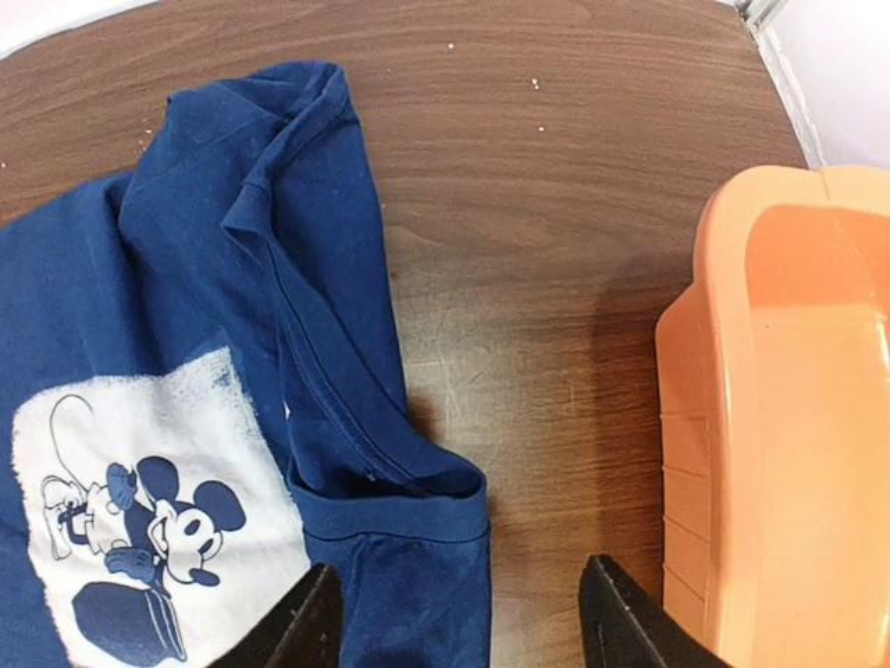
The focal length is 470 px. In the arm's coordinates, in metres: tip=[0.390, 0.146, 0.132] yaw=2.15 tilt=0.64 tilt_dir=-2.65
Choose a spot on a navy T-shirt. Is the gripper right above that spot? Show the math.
Navy T-shirt: pixel (209, 437)
Going straight down, the gripper lands at: (444, 511)
Error right in the picture: about -0.111 m
Error up in the picture: about 0.029 m
Picture right, in the arm's axes = (cos(yaw), sin(yaw)) = (cos(2.15), sin(2.15)) = (-0.547, 0.837)
Picture up, in the arm's axes = (-sin(yaw), cos(yaw)) = (-0.837, -0.547)
Move = error right * picture right + error up * picture up = -0.111 * (-0.547, 0.837) + 0.029 * (-0.837, -0.547) = (0.036, -0.109) m
New position = tip + move = (0.390, 0.146) + (0.036, -0.109) = (0.426, 0.037) m
Length of the move = sqrt(0.036^2 + (-0.109)^2) = 0.115 m
Lined up (within 0.02 m)? 0.115 >= 0.02, so no
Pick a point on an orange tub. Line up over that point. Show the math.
Orange tub: pixel (773, 358)
Going straight down, the gripper lands at: (444, 511)
Error right in the picture: about 0.195 m
Error up in the picture: about 0.065 m
Picture right, in the arm's axes = (cos(yaw), sin(yaw)) = (cos(2.15), sin(2.15)) = (-0.547, 0.837)
Picture up, in the arm's axes = (-sin(yaw), cos(yaw)) = (-0.837, -0.547)
Move = error right * picture right + error up * picture up = 0.195 * (-0.547, 0.837) + 0.065 * (-0.837, -0.547) = (-0.161, 0.128) m
New position = tip + move = (0.390, 0.146) + (-0.161, 0.128) = (0.229, 0.274) m
Length of the move = sqrt((-0.161)^2 + 0.128^2) = 0.206 m
Lined up before moving (within 0.02 m)? 0.206 >= 0.02, so no
